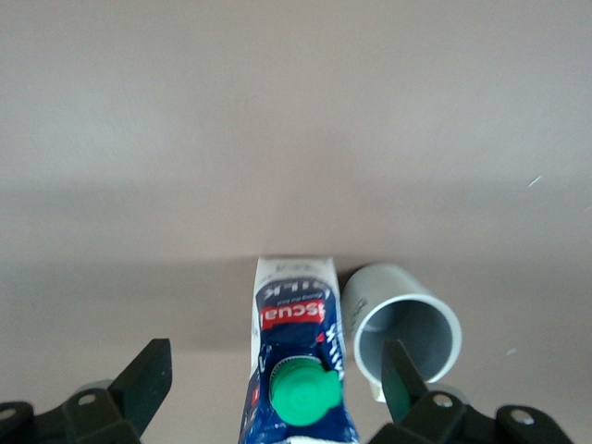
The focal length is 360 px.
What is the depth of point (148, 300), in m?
0.37
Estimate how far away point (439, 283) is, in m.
0.37
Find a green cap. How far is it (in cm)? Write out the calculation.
Location: (305, 390)
Edges: (270, 392), (340, 392)
Size in pixels = 340 - 270 = 70 px
Real size ~ 3.5 cm
Distance from the camera = focal length * real size / size in pixels = 360 * 3.5 / 70 = 18.0 cm
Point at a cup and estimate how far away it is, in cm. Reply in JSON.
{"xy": [405, 310], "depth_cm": 35.4}
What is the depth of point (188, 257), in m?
0.36
